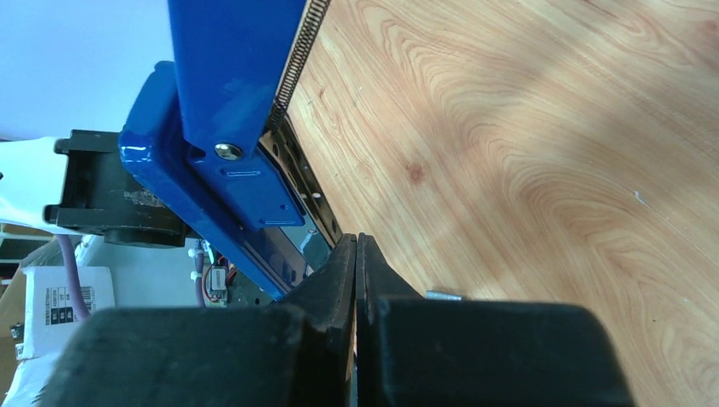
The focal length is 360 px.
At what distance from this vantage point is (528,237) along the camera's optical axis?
203 millimetres

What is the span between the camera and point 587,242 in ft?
0.607

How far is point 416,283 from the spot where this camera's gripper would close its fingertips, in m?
0.110

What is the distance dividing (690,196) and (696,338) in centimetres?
6.2

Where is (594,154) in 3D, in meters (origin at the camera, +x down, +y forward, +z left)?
(-0.024, 0.189, -0.125)

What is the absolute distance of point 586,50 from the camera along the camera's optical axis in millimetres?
199

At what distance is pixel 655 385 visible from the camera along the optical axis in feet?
0.527

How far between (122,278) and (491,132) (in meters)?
0.570

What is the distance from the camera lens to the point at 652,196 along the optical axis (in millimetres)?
171

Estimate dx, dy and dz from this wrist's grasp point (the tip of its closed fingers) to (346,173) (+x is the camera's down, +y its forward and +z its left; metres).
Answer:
(-0.041, 0.149, 0.002)

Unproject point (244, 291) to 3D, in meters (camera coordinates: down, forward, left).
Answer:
(0.085, 0.345, 0.106)

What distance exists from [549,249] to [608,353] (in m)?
0.184

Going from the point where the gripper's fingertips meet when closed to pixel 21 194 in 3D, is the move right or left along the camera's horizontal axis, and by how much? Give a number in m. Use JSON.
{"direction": "left", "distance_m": 0.211}

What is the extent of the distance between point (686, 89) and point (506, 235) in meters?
0.107

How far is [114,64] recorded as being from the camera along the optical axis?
1.620ft

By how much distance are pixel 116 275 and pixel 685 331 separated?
26.01 inches

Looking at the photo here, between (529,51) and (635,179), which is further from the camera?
(529,51)

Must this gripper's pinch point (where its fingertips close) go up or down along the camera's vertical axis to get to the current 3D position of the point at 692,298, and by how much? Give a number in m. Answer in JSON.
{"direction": "down", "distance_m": 0.024}

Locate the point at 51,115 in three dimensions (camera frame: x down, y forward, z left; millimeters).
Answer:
(-121, 510, 432)

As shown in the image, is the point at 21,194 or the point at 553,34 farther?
the point at 21,194

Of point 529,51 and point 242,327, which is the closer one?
point 242,327

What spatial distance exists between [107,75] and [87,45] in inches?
1.81

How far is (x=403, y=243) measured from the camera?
0.254 metres

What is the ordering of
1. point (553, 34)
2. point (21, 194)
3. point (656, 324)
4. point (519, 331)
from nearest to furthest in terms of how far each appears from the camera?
point (519, 331) < point (656, 324) < point (553, 34) < point (21, 194)

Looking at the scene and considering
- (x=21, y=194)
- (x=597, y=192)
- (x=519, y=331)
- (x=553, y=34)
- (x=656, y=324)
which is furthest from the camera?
(x=21, y=194)

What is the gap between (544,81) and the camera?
211 millimetres

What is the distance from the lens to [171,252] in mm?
464
